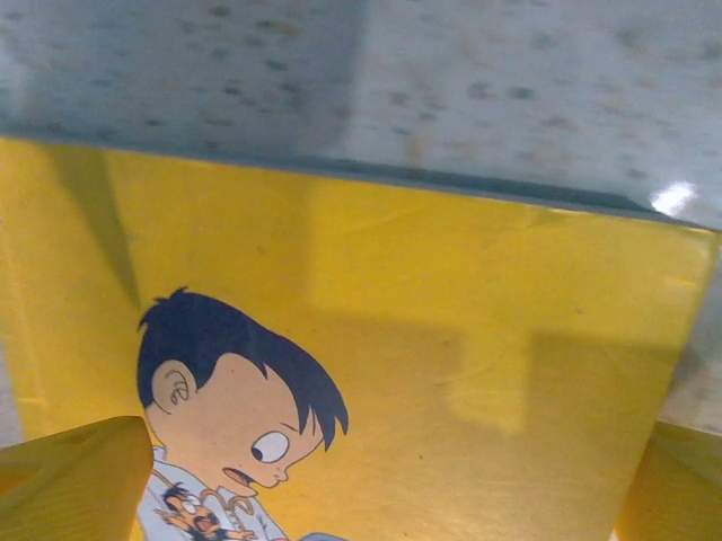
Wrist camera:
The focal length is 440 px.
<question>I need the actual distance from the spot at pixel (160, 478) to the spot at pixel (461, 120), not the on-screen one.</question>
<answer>About 108 millimeters</answer>
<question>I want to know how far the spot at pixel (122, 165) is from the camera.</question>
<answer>About 81 millimeters</answer>
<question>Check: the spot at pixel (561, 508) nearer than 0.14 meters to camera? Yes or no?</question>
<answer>Yes</answer>
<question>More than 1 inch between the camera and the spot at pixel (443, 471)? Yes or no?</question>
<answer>Yes</answer>
